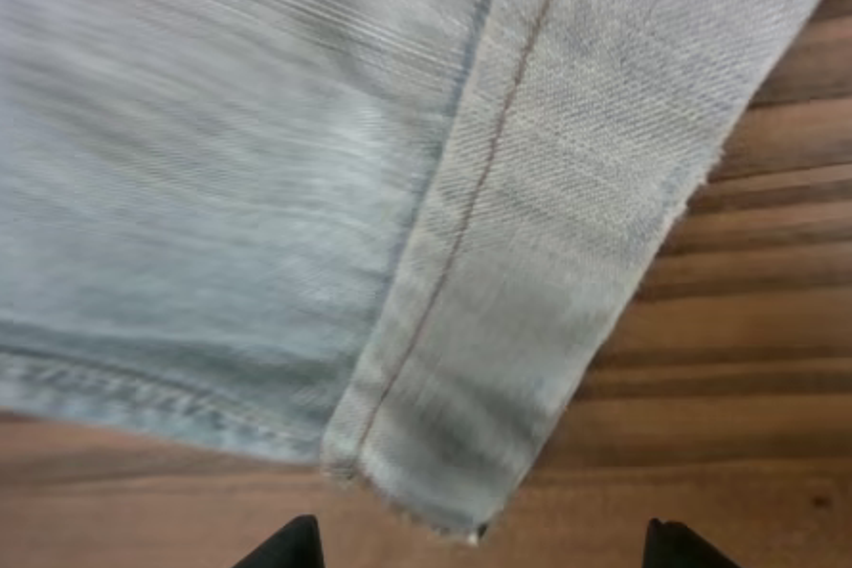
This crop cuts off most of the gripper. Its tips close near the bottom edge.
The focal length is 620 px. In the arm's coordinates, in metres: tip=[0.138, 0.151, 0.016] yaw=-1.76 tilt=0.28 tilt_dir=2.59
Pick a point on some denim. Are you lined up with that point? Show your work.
Denim: at (288, 199)
Where the gripper would land: (512, 414)
Error right in the image ≈ -0.034 m
Error up in the image ≈ 0.041 m
Image right, in the arm's axes = (cos(yaw), sin(yaw)) = (cos(-1.76), sin(-1.76)) = (-0.188, -0.982)
Image up, in the arm's axes = (-sin(yaw), cos(yaw)) = (0.982, -0.188)
Move = error right · image right + error up · image up = -0.034 · (-0.188, -0.982) + 0.041 · (0.982, -0.188) = (0.047, 0.026) m
New position = tip + move = (0.138, 0.151) + (0.047, 0.026) = (0.185, 0.177) m
Length of the move = √(0.047² + 0.026²) = 0.054 m
Lined up (within 0.02 m)? 0.054 ≥ 0.02, so no
